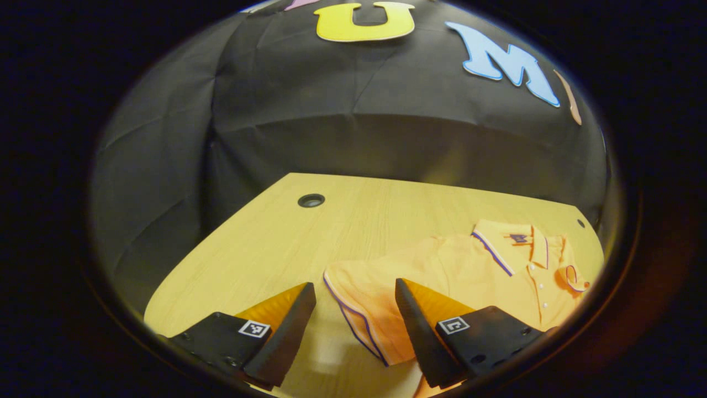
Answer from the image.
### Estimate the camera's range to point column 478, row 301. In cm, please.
13.6 cm

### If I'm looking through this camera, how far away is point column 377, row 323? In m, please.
0.134 m

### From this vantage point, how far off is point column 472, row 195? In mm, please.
376 mm

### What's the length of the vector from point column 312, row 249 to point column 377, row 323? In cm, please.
14.5 cm

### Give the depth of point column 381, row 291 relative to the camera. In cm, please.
17.4 cm

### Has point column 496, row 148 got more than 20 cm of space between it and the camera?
yes

